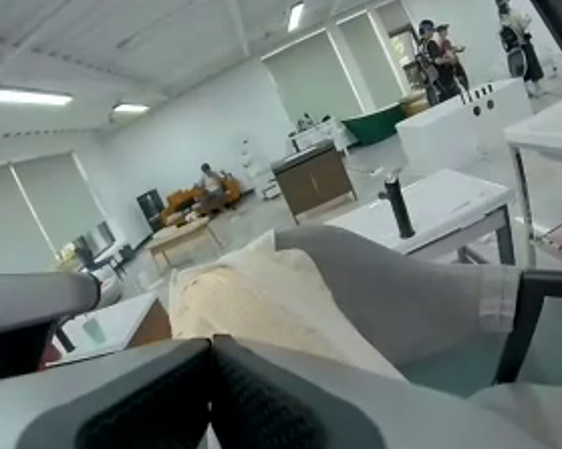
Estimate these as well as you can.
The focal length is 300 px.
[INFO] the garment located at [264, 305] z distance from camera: 1.1 ft
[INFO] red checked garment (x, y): red checked garment not visible
